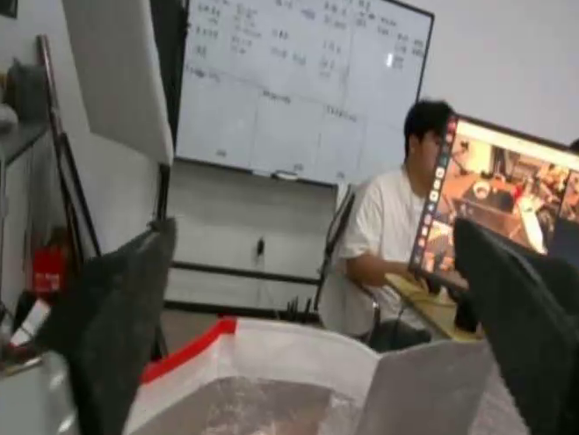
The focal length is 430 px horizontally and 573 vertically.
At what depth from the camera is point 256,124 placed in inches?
110.75

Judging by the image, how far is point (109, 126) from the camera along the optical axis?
1.76 m

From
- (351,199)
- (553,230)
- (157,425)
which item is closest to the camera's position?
(157,425)

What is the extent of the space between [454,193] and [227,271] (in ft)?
6.79

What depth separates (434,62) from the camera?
3.20 meters

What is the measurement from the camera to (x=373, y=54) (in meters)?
3.01

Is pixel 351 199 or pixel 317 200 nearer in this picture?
pixel 351 199

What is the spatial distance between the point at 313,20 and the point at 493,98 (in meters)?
1.57

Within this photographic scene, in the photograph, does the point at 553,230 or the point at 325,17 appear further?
the point at 325,17

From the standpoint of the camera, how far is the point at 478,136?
1.25m

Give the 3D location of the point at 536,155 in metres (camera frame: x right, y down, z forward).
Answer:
(0.675, -0.128, 1.177)

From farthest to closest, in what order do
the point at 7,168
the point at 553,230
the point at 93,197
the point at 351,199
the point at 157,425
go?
the point at 93,197 > the point at 351,199 > the point at 7,168 > the point at 553,230 > the point at 157,425

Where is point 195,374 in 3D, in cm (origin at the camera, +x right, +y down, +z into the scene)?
(-5.4, 6.7, 24.4)

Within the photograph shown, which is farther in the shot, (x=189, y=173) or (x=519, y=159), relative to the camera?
(x=189, y=173)

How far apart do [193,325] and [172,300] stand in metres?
0.21

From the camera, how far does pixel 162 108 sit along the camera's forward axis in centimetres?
149.6

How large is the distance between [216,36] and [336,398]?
8.414ft

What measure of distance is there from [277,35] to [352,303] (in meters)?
1.47

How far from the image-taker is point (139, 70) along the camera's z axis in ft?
4.81

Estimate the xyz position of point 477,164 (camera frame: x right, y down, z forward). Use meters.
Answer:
(0.538, -0.113, 1.235)

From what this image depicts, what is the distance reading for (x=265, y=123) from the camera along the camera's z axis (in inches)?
111.44

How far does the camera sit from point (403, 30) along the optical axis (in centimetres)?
304.6

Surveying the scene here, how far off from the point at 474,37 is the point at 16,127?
9.854 ft
